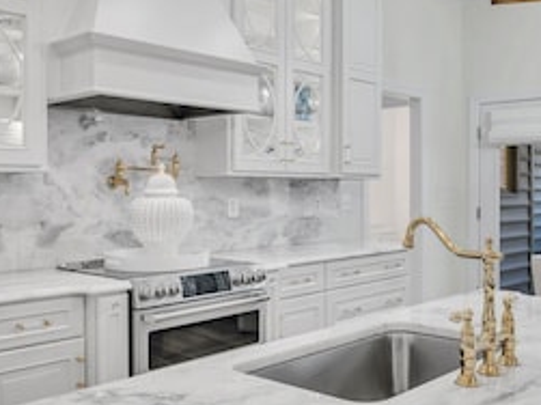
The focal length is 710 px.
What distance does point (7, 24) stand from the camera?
2.82 m

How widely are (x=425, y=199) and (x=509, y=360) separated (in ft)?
14.3

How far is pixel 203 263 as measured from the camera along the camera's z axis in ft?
10.4

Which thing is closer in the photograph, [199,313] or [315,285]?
[199,313]

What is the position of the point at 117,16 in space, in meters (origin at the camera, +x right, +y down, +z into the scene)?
(-0.63, -0.77, 2.94)

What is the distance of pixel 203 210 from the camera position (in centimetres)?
397

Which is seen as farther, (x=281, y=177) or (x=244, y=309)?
(x=281, y=177)

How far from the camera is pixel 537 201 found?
6316 millimetres

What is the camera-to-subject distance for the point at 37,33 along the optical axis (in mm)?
2890

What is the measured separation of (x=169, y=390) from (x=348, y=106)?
3205mm

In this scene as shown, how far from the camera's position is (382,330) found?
6.21 feet

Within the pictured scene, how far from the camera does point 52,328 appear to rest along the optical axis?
102 inches

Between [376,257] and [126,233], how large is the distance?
153 cm

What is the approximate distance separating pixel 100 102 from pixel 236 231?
1252 millimetres

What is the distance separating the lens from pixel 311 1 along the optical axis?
422 cm

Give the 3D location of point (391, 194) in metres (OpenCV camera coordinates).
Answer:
(1.16, -0.07, 6.74)

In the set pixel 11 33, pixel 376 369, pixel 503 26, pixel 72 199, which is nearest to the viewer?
pixel 376 369

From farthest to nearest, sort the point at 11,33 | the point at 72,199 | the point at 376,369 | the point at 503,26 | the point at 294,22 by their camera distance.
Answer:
the point at 503,26, the point at 294,22, the point at 72,199, the point at 11,33, the point at 376,369

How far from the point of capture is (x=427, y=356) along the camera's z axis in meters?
1.85

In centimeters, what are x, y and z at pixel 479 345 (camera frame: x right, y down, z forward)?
(49, 33, 164)

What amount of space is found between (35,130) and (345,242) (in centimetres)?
258

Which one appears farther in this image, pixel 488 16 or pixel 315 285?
pixel 488 16

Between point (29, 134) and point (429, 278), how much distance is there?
3.74 m
